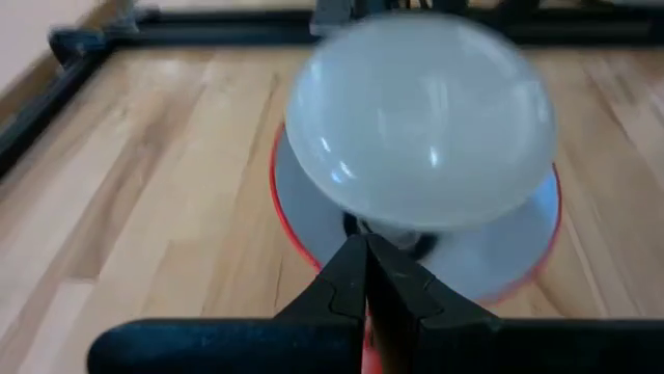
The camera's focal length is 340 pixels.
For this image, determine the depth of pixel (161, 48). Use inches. Approx. 18.5 in.
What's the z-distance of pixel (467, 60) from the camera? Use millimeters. Approx. 127 mm.
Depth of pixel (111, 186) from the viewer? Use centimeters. Approx. 32.0 cm.
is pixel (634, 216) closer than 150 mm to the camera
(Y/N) N.
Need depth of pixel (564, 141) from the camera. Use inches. Approx. 12.8 in.
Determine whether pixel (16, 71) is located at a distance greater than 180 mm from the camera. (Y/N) Y.
